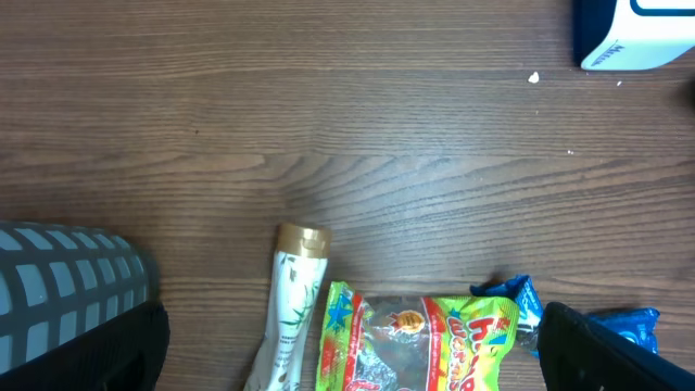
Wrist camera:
the gold cap seen at (x=302, y=239) measured length (centimeters) = 5
camera depth of the gold cap seen at (x=302, y=239) (centimeters) = 30
distance camera to the Haribo bag seen at (x=404, y=343) (centimeters) = 31
